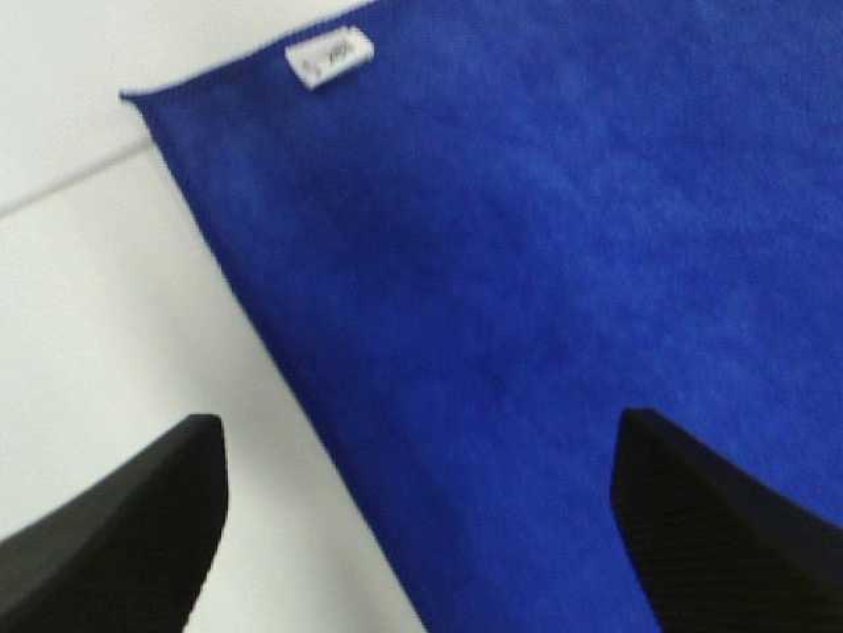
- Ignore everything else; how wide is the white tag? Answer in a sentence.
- The breadth of the white tag is about 1.6 centimeters.
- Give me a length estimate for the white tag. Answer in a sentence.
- A ruler laid along the white tag would read about 3.0 centimeters.
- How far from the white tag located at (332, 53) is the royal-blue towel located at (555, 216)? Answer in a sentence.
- From the royal-blue towel located at (555, 216) to the white tag located at (332, 53) it is 10.4 centimeters.
